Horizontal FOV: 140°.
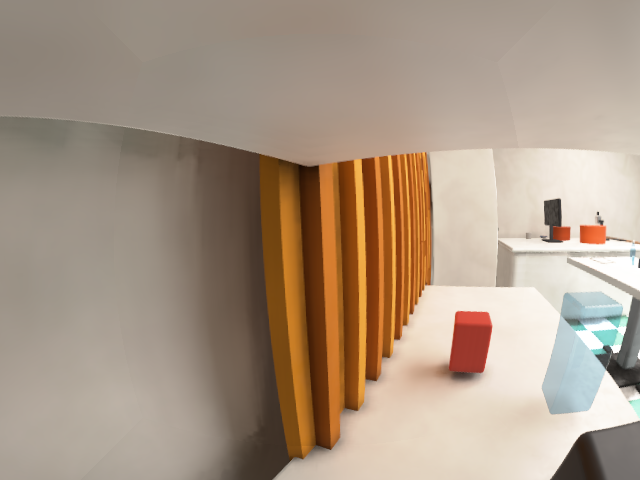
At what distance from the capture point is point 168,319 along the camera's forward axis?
0.319 m

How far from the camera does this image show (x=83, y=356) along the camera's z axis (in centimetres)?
20.0

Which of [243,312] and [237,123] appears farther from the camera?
[243,312]

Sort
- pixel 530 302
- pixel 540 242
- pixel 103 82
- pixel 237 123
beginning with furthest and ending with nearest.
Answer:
pixel 540 242, pixel 530 302, pixel 237 123, pixel 103 82

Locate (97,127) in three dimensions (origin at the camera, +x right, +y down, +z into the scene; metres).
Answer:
(-0.272, -0.138, 0.219)

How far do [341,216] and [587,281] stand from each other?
3557 mm

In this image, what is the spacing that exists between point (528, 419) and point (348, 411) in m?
0.373

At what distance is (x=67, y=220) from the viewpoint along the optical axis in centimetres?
19.8

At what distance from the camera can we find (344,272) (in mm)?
442

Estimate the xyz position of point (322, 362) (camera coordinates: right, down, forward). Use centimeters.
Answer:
(0.3, 17.0, 33.7)

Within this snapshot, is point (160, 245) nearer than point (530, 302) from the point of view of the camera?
Yes

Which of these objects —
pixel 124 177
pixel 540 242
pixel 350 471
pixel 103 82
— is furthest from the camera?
pixel 540 242

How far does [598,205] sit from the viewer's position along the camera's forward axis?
2648mm

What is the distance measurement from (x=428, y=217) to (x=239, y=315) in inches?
51.60

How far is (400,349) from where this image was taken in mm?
702

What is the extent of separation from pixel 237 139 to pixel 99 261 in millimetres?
230

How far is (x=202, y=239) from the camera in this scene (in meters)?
0.379

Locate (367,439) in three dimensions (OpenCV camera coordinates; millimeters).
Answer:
(84, 354, 367)

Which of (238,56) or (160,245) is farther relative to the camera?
(160,245)

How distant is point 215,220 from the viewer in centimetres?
40.2

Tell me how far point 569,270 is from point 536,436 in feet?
10.308

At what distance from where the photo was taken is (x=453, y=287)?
1.278 meters

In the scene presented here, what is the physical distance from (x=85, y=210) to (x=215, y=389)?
34.7 centimetres
